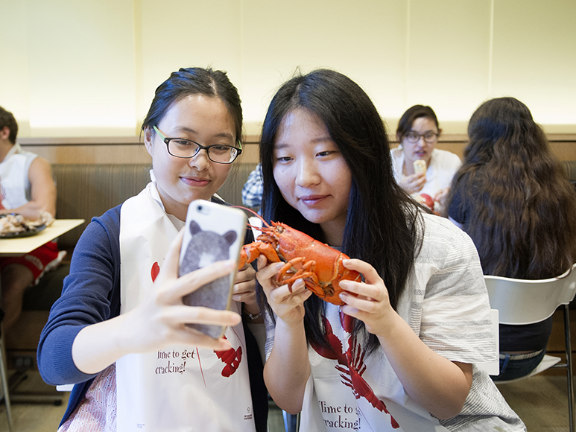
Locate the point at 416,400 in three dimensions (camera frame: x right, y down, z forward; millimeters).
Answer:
(339, 485, 1191)

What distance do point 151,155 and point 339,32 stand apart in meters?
3.99

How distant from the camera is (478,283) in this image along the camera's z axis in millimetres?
1271

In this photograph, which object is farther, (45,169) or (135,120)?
(135,120)

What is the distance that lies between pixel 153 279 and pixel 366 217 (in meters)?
0.66

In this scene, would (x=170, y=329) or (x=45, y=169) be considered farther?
(x=45, y=169)

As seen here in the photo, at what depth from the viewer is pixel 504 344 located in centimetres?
222

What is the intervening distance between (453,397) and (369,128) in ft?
2.36

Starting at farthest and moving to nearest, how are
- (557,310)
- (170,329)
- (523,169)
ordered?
(557,310), (523,169), (170,329)

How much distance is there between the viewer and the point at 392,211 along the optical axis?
48.9 inches

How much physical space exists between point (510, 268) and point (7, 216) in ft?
10.4

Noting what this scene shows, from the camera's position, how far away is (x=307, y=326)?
51.5 inches

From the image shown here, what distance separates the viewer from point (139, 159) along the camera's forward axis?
4631 millimetres

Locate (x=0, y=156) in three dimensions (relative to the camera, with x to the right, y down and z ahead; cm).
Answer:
(-257, -54, 399)

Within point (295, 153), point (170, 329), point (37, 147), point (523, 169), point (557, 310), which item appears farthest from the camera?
point (37, 147)

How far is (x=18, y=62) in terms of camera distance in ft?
15.7

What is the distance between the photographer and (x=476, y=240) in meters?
2.31

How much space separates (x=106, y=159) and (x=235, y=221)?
4391 millimetres

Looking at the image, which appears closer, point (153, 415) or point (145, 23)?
point (153, 415)

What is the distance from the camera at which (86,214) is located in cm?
446

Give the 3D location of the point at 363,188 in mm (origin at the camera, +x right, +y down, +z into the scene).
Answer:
(192, -71, 1167)

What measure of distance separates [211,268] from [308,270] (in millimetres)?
345

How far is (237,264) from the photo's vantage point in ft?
2.22
